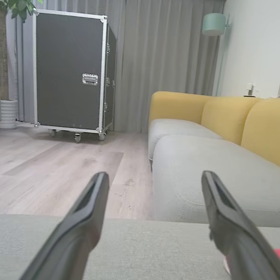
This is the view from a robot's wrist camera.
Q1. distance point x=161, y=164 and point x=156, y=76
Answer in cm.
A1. The distance is about 273cm.

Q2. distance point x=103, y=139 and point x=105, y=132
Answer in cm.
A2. The distance is about 10cm.

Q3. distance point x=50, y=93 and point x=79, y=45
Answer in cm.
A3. The distance is about 56cm.

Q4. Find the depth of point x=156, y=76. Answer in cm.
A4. 363cm, roughly.

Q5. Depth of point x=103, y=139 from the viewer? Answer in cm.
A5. Point x=103, y=139 sits about 298cm away.

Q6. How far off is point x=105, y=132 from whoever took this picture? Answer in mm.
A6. Around 2950mm.

